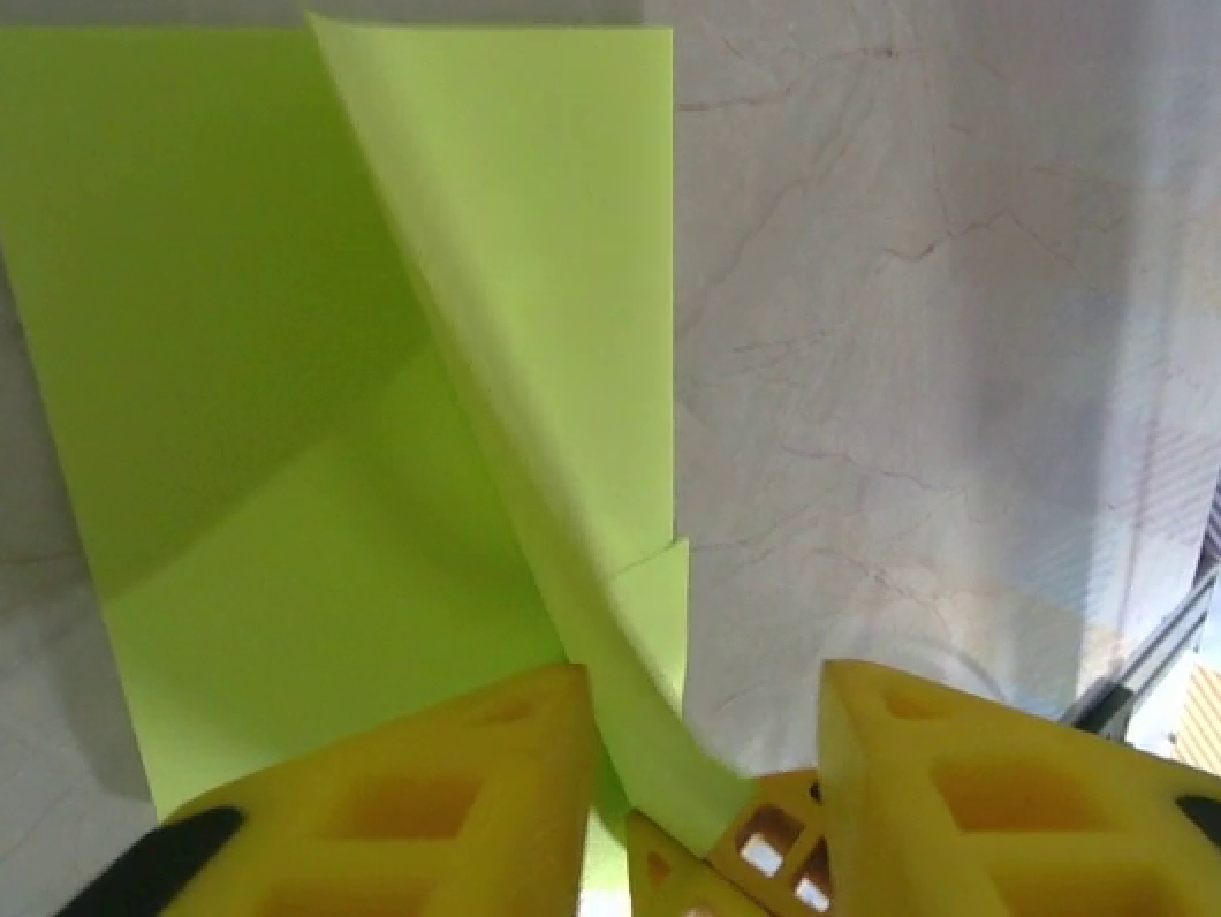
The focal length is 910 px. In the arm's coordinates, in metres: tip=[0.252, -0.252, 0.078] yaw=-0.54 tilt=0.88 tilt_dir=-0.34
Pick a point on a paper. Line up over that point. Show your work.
Paper: at (307, 547)
Going straight down, the gripper lands at: (385, 535)
Offset right in the image ≈ -0.011 m
Offset up in the image ≈ 0.003 m
Image right, in the arm's axes = (cos(yaw), sin(yaw)) = (cos(-0.54), sin(-0.54)) = (0.858, -0.514)
Image up, in the arm's axes = (-sin(yaw), cos(yaw)) = (0.514, 0.858)
Move = offset right * image right + offset up * image up = -0.011 * (0.858, -0.514) + 0.003 * (0.514, 0.858) = (-0.008, 0.008) m
New position = tip + move = (0.252, -0.252) + (-0.008, 0.008) = (0.244, -0.244) m
Length of the move = sqrt((-0.008)^2 + 0.008^2) = 0.011 m
Lined up to begin with (within 0.02 m)? 0.011 < 0.02, so yes
